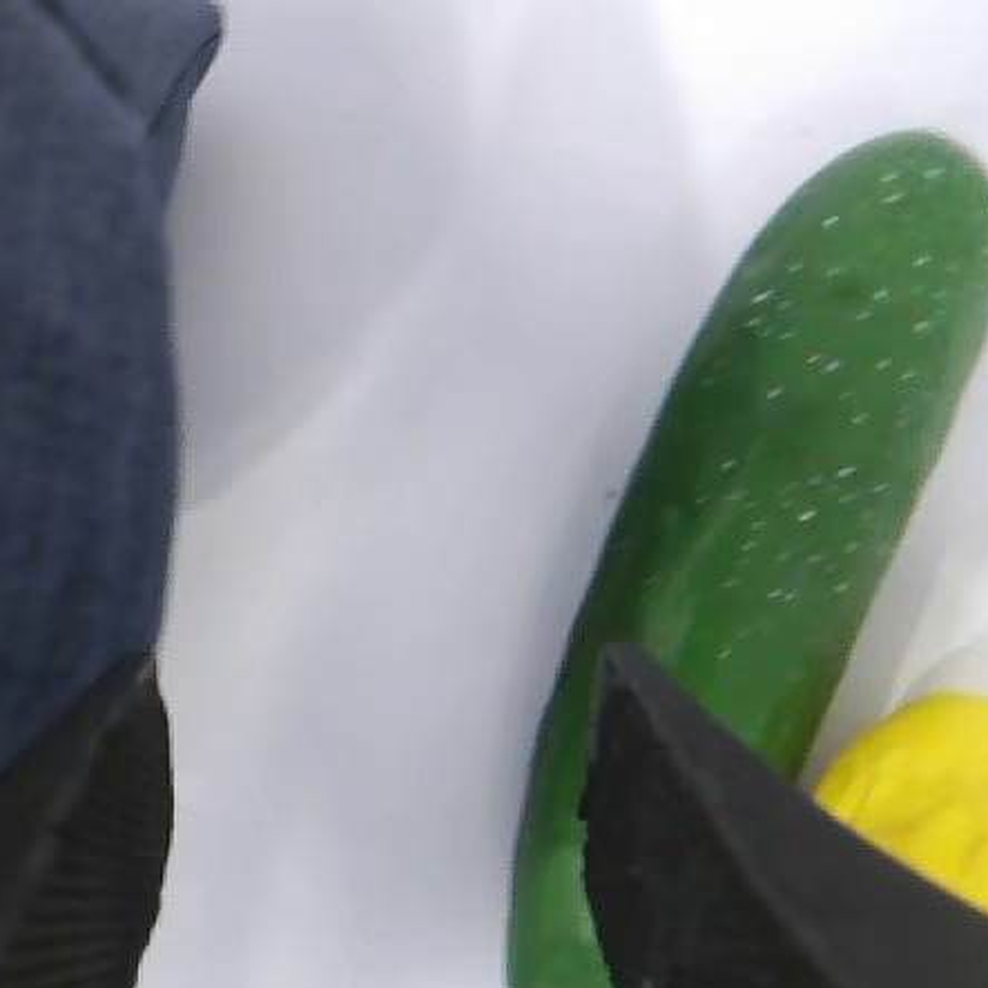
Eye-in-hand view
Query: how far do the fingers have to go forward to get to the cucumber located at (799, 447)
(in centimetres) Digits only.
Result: 5.5
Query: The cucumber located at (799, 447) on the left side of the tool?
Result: No
